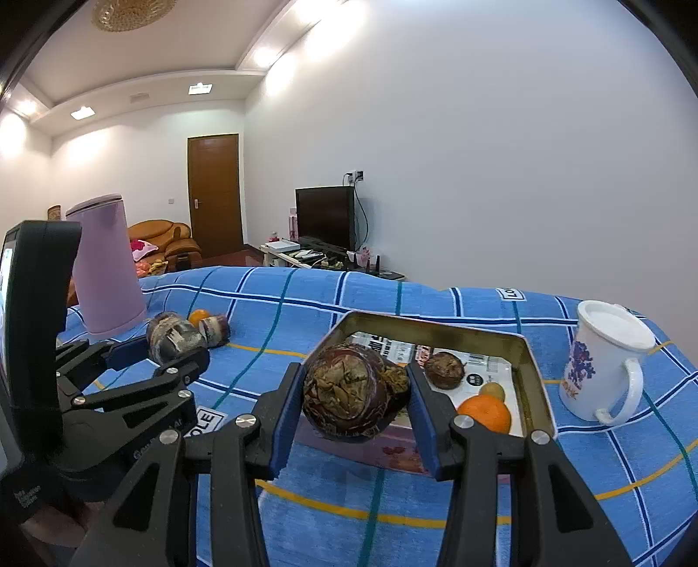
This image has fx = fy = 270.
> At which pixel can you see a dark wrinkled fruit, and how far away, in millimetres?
445,371, 241 mm
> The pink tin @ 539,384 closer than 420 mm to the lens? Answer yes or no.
yes
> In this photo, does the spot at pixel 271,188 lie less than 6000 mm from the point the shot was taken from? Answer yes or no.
yes
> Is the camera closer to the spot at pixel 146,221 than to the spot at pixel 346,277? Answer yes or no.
no
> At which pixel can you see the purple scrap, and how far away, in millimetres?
no purple scrap in this image
